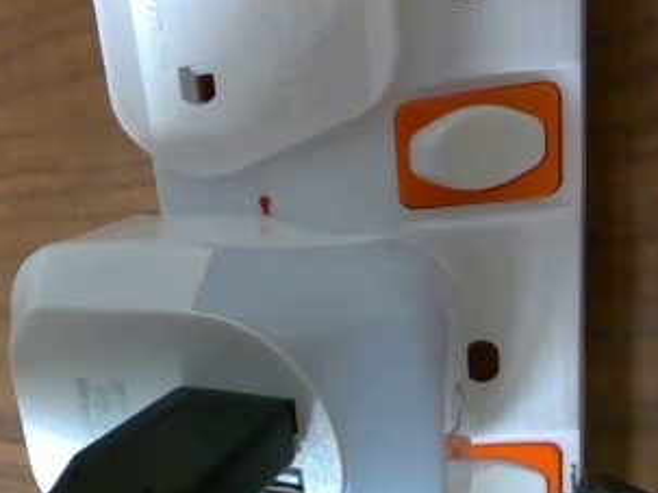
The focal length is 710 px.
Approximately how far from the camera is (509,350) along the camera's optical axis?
111mm

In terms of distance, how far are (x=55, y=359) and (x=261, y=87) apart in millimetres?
50

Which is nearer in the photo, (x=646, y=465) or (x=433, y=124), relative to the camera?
(x=433, y=124)

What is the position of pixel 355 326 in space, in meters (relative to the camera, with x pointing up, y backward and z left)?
(-0.010, -0.085, -0.003)

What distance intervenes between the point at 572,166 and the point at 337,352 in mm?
46

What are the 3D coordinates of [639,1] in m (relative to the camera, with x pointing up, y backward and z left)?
(0.036, -0.117, -0.044)

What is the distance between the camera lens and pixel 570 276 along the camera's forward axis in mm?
110

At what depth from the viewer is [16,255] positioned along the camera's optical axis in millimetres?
171

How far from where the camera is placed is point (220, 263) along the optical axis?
90 millimetres

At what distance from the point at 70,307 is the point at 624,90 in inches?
3.53

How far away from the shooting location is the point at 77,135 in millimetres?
156

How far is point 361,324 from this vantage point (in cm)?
8.5

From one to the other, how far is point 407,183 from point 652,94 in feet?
0.13

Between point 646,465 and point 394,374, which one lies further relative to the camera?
point 646,465

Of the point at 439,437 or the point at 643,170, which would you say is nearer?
the point at 439,437

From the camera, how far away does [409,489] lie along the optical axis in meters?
0.09

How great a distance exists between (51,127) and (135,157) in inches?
0.95

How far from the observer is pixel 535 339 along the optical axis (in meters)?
0.11

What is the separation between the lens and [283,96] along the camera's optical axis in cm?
10.6

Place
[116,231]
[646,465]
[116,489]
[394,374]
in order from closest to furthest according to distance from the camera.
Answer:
[116,489] → [394,374] → [116,231] → [646,465]

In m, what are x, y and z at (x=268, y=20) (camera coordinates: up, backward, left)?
(0.032, -0.104, 0.009)

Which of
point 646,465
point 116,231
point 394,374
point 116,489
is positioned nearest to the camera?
point 116,489
